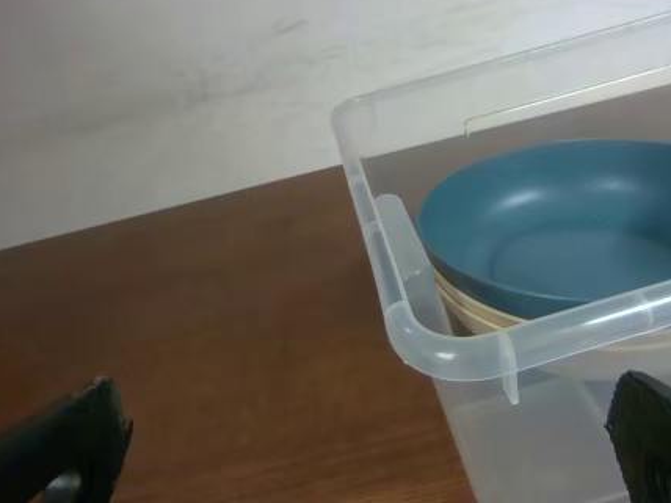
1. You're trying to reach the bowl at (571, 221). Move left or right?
Right
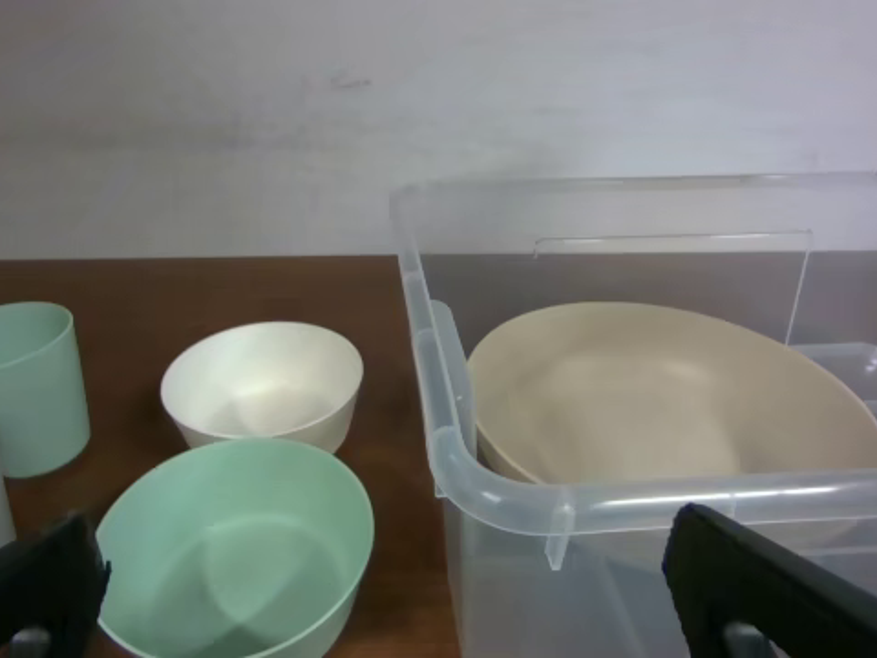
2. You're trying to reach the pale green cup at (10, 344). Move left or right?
Left
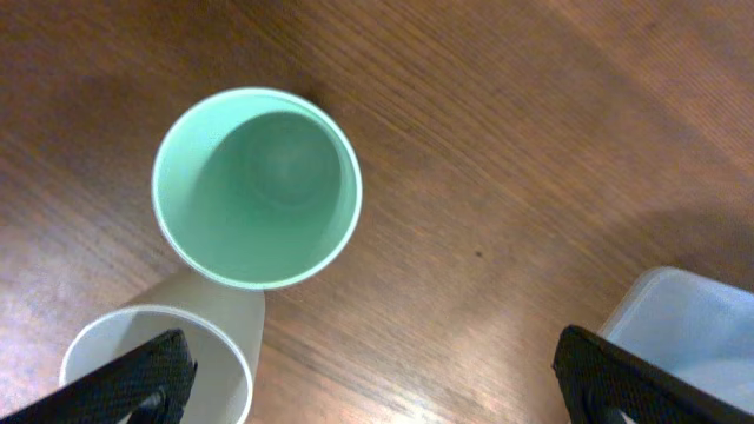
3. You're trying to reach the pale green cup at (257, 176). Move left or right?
Left
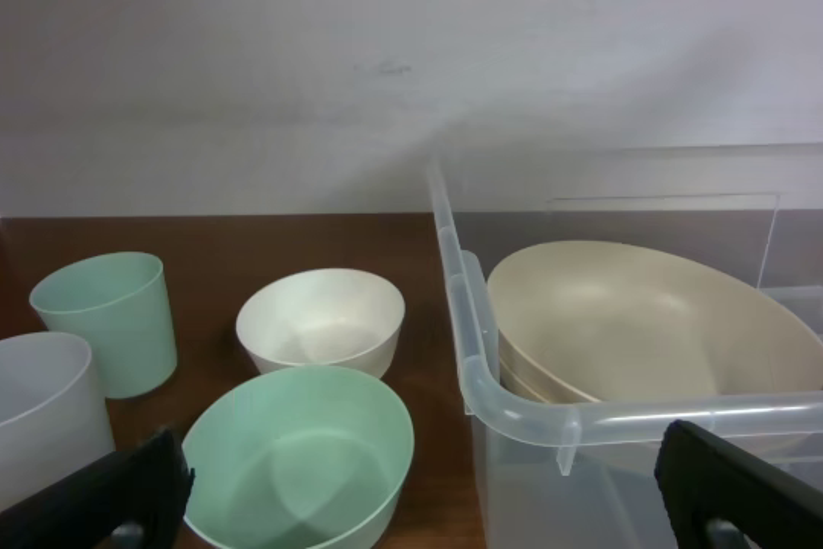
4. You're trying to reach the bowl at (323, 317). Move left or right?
Left
